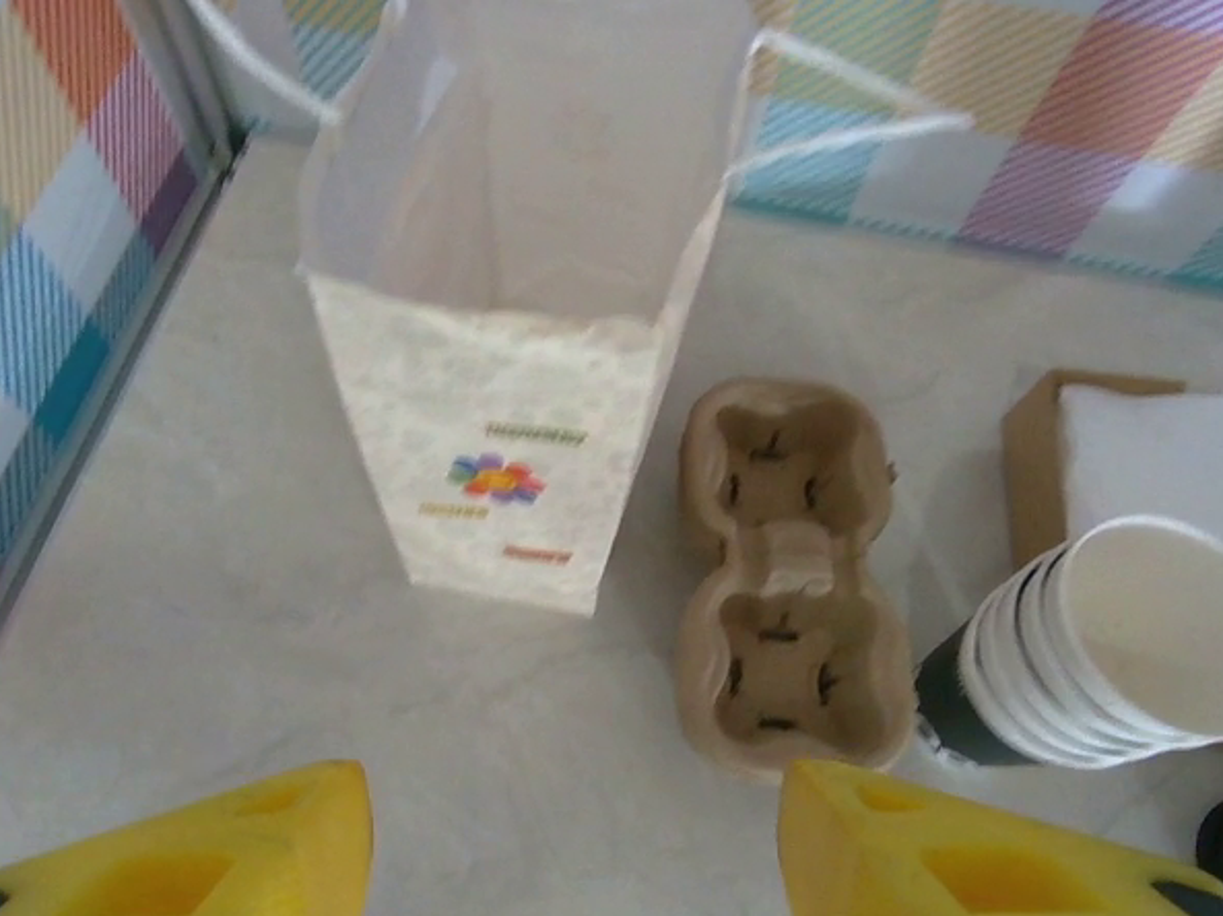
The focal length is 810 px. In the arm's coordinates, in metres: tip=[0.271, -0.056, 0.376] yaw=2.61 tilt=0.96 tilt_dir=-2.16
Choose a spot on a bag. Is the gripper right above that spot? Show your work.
Bag: at (512, 190)
Spot straight below the gripper: (513, 908)
Error right in the image ≈ -0.013 m
Error up in the image ≈ 0.372 m
Image right, in the arm's axes = (cos(yaw), sin(yaw)) = (cos(2.61), sin(2.61)) = (-0.862, 0.507)
Image up, in the arm's axes = (-sin(yaw), cos(yaw)) = (-0.507, -0.862)
Move = error right × image right + error up × image up = -0.013 × (-0.862, 0.507) + 0.372 × (-0.507, -0.862) = (-0.177, -0.327) m
Target = tip + move = (0.271, -0.056) + (-0.177, -0.327) = (0.094, -0.383) m
Distance to move = √((-0.177)² + (-0.327)²) = 0.372 m
Lined up (within 0.02 m)? 0.372 ≥ 0.02, so no
